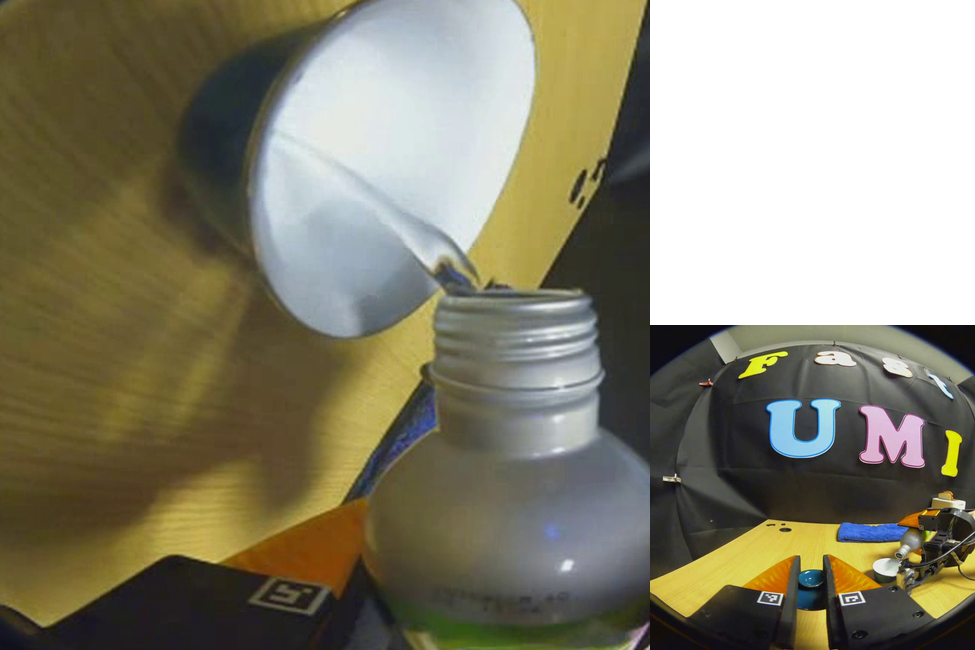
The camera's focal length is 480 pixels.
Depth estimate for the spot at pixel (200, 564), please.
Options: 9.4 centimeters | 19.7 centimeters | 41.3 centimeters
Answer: 9.4 centimeters
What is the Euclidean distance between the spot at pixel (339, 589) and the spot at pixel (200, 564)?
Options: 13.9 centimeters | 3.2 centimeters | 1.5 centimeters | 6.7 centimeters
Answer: 3.2 centimeters
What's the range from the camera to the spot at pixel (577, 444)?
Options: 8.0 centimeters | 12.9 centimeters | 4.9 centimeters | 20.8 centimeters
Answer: 8.0 centimeters
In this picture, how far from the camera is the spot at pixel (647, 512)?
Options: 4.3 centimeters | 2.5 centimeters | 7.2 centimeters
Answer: 7.2 centimeters
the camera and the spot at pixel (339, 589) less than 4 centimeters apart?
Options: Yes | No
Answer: No
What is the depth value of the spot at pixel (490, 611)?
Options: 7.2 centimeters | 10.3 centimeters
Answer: 7.2 centimeters
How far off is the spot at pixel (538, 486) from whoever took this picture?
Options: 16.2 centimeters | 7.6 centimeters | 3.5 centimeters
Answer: 7.6 centimeters
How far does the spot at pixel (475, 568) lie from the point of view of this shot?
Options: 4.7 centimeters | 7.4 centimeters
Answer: 7.4 centimeters
